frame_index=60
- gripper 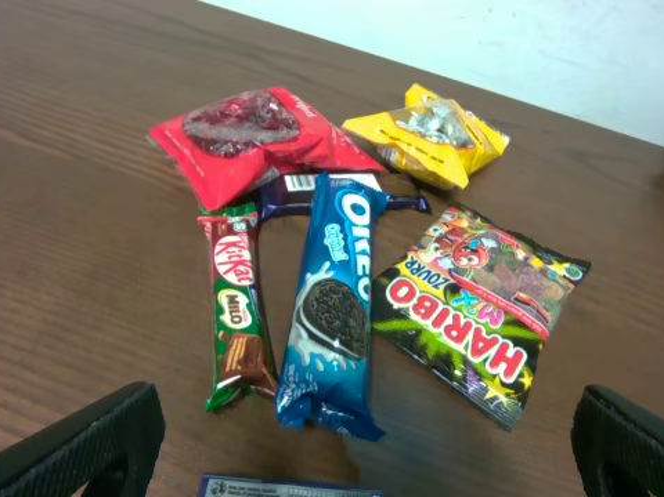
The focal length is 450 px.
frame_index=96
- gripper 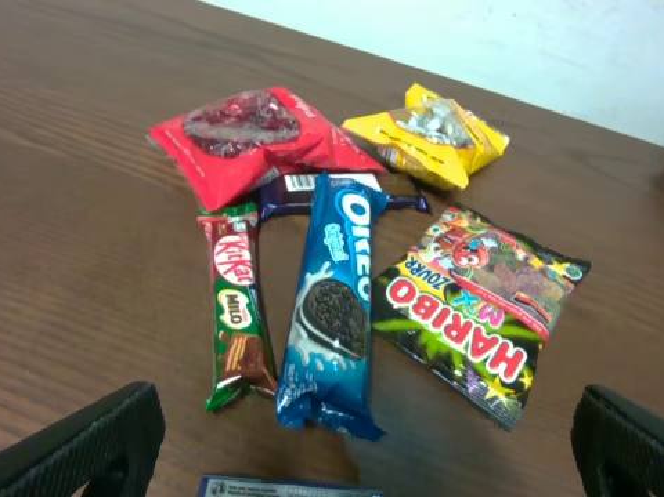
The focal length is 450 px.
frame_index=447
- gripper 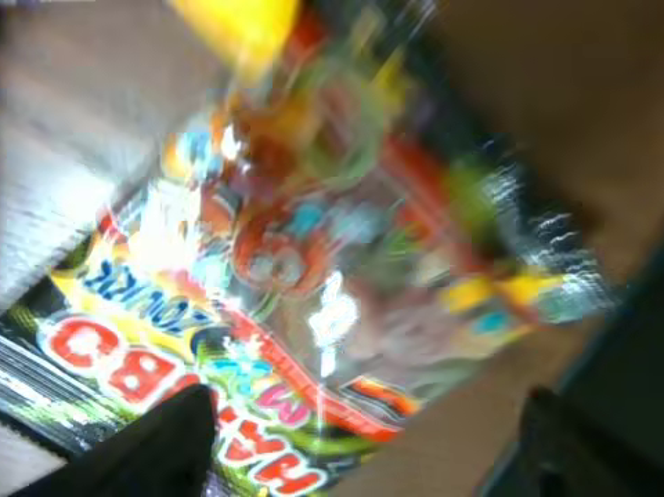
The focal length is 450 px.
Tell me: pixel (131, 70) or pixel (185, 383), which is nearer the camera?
pixel (131, 70)

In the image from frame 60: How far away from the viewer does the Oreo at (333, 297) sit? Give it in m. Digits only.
0.238

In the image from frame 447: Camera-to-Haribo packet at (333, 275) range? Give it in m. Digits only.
0.116

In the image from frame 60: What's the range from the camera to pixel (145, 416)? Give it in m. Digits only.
0.093

